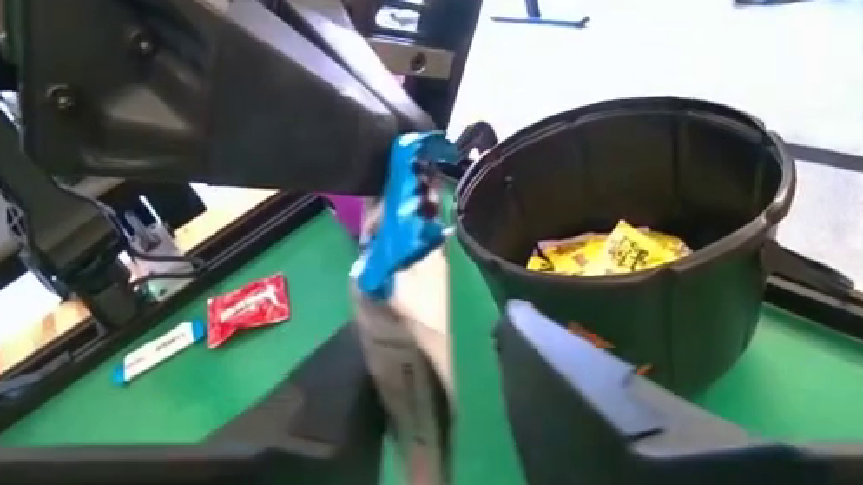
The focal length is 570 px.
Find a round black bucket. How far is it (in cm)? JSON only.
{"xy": [667, 162], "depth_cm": 38.0}
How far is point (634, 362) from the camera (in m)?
0.298
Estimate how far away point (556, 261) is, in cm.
38.9
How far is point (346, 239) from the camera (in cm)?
61.3
